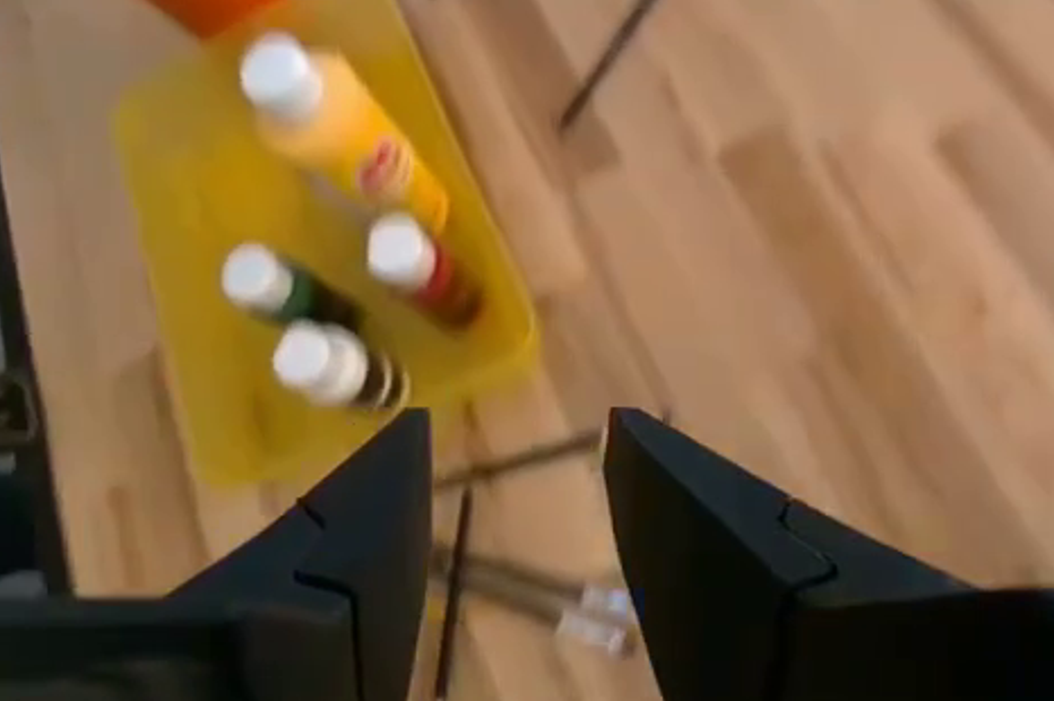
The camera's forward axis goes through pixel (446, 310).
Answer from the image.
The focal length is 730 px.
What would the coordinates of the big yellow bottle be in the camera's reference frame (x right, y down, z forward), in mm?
(-55, -74, 304)

